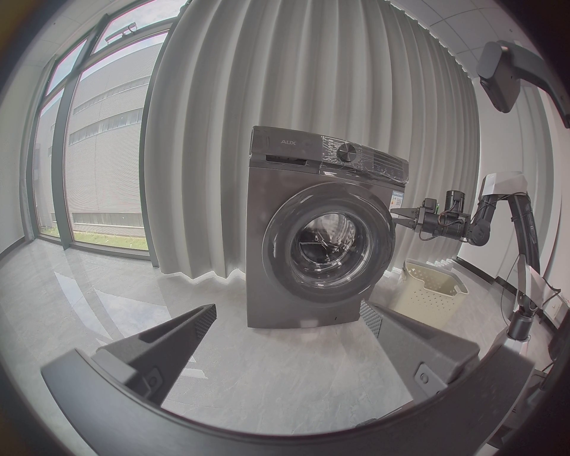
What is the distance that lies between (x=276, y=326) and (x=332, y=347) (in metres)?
0.28

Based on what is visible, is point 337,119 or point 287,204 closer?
point 287,204

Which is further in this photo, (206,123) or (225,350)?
(206,123)

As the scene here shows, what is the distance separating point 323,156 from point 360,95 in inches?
30.41

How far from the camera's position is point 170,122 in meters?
0.62

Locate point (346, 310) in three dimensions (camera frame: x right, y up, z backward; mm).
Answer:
(308, -415, -675)

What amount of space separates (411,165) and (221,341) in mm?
1650

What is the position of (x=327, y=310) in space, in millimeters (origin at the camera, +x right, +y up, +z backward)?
(205, -389, -654)

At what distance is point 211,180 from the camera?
78.1 cm

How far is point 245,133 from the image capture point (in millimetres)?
744

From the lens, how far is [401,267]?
1.27 meters

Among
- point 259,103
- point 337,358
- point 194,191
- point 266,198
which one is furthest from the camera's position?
point 194,191

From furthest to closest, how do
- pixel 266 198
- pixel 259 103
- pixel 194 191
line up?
pixel 194 191 → pixel 259 103 → pixel 266 198

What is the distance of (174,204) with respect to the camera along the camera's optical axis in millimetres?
776

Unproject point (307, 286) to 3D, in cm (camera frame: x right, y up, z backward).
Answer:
(9.1, -23.0, -57.8)

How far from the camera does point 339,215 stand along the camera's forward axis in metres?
0.57

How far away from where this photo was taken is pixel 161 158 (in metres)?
0.68

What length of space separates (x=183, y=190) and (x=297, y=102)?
796mm

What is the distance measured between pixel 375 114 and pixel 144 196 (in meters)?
1.62

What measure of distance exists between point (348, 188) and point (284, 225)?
0.793ft

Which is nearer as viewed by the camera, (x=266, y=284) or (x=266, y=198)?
(x=266, y=198)

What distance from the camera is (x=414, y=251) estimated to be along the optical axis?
1.21 m

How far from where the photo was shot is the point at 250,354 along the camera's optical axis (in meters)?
0.54
